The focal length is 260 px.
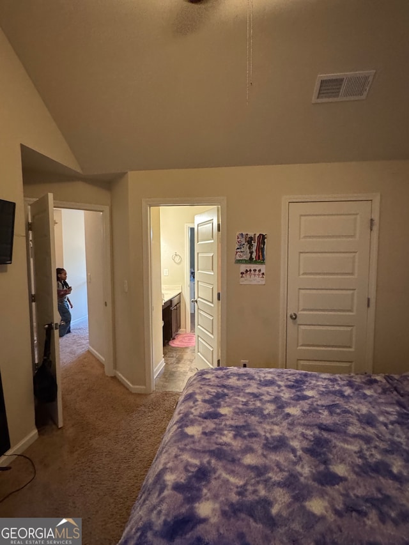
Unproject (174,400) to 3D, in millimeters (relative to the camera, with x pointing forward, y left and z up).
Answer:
(2799, 324, -1363)

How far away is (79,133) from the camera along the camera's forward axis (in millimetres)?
2432

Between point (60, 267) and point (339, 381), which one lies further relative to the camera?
point (60, 267)

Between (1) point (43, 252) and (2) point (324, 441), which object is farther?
(1) point (43, 252)

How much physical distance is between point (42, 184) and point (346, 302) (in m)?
3.38

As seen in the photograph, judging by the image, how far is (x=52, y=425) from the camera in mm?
2406

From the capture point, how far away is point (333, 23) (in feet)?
5.51

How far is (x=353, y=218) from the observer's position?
2564mm

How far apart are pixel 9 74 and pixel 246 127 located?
1.85m

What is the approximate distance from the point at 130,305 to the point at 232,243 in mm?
1331

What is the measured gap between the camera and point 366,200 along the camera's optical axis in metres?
2.53

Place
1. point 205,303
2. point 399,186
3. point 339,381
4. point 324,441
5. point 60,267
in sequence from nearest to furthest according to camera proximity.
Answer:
point 324,441 < point 339,381 < point 399,186 < point 205,303 < point 60,267

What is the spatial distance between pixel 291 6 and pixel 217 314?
248 cm

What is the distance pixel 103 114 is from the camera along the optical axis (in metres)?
2.27

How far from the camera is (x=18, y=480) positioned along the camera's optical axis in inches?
71.7

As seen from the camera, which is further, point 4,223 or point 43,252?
point 43,252

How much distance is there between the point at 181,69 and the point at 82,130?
106 cm

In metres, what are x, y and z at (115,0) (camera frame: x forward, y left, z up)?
(1.62, 0.55, 1.68)

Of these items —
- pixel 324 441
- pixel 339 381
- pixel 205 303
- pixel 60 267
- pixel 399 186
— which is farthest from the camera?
pixel 60 267

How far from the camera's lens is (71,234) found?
5863 millimetres

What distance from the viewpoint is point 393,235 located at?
8.29 ft

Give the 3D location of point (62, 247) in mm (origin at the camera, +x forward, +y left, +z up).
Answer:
(5590, 3014, 531)

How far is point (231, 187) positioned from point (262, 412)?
206cm
